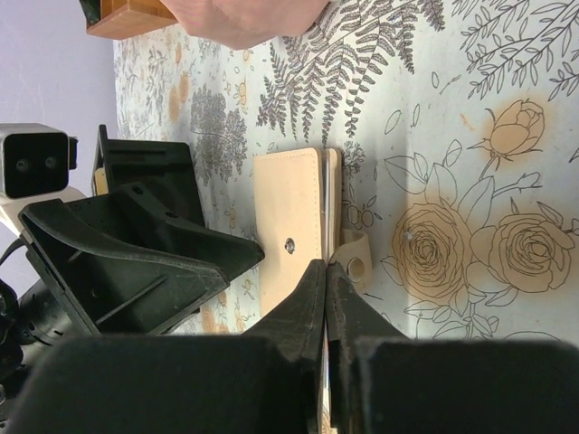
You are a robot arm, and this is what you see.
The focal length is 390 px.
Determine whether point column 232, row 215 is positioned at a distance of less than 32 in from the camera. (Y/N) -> Y
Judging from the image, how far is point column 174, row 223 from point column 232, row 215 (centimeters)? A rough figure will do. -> ~6 cm
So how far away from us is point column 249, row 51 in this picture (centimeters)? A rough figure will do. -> ~28 cm
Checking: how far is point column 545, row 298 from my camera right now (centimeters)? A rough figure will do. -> ~11 cm
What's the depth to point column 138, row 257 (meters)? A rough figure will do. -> ~0.22 m
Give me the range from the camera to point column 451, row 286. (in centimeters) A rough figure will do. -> ~14 cm
